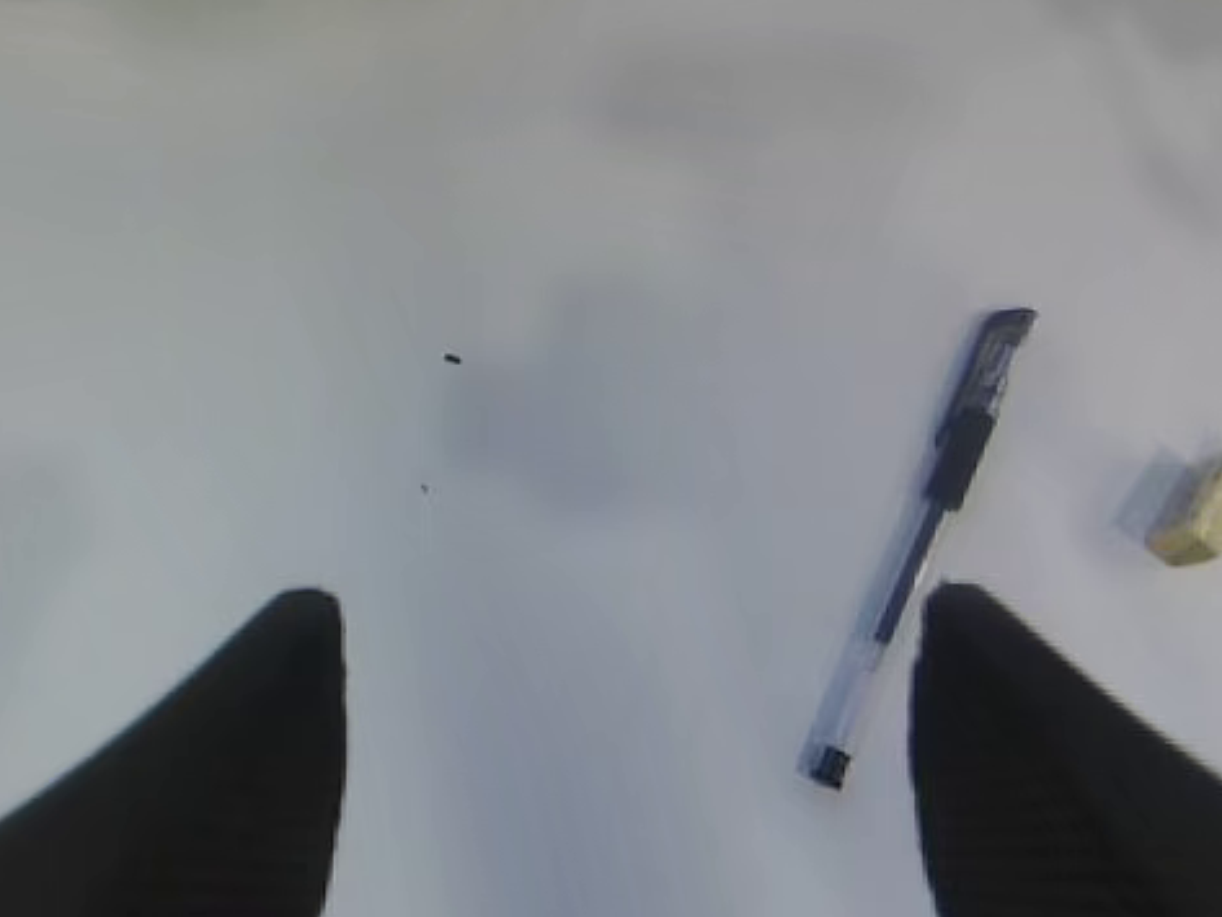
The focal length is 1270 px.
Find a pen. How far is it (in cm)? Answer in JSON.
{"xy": [915, 543], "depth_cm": 34.8}
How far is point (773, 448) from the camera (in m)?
0.351
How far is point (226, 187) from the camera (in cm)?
34.2
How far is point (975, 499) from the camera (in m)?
0.358
